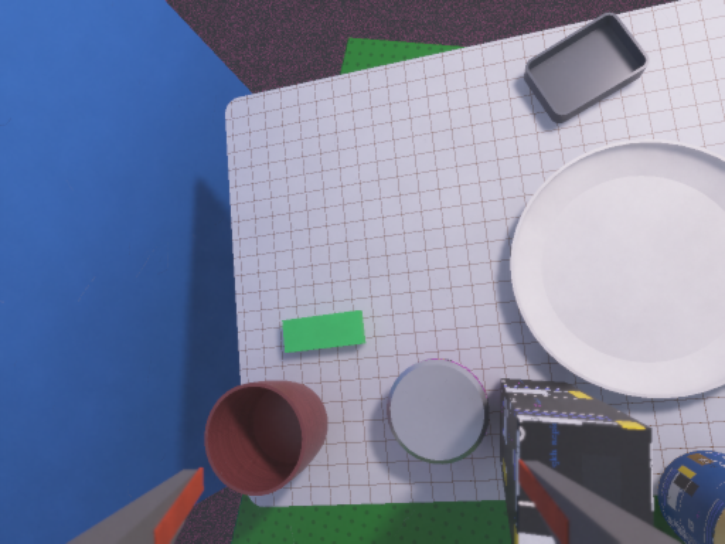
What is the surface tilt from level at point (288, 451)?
0 degrees.

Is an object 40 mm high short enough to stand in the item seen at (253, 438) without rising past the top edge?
Yes.

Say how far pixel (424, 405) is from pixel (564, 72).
323 mm.

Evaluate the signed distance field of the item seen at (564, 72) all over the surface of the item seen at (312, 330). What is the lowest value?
246 mm.

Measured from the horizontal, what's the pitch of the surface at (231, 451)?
87 degrees.

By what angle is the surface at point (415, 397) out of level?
0 degrees.

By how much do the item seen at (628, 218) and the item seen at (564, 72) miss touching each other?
39 mm.

